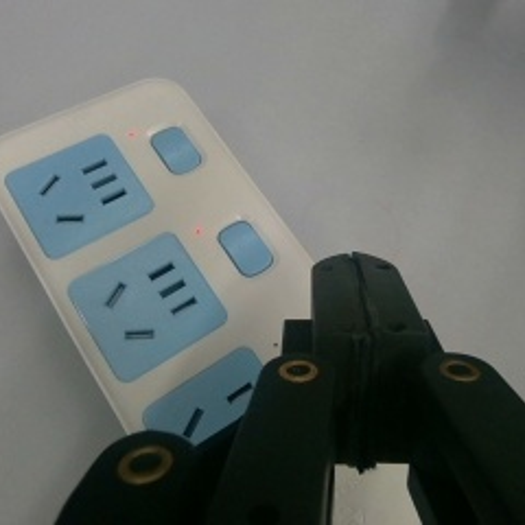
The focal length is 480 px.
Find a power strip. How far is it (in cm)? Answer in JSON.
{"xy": [169, 259], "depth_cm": 14.1}
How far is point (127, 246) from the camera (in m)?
0.141
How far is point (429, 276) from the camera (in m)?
0.185
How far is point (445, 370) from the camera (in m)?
0.070
